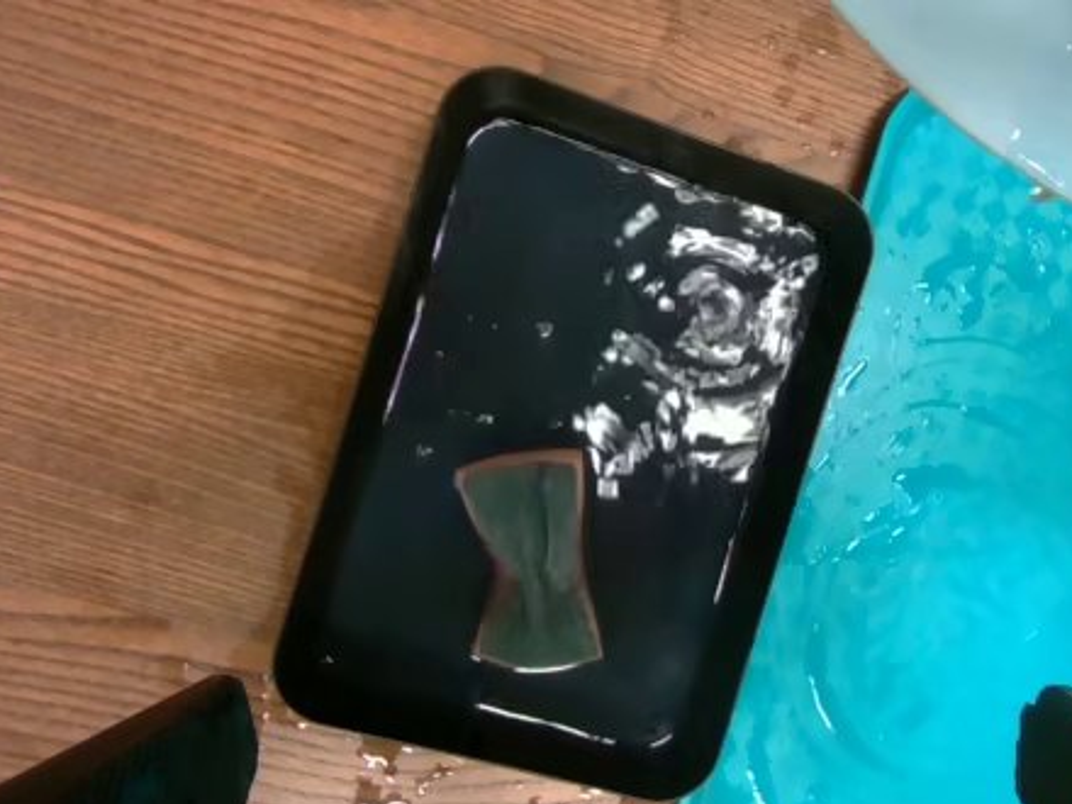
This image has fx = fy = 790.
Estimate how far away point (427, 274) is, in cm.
34.1
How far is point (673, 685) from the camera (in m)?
0.367
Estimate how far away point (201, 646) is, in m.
0.339
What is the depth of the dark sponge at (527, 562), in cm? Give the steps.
True span: about 9.2 cm
Edges: (517, 455), (538, 670)
Span in the image = sqrt((538 - 517)^2 + (670 - 455)^2) = 216 px
Depth = focal length * true span / span in the image = 790 * 9.2 / 216 = 33.6 cm
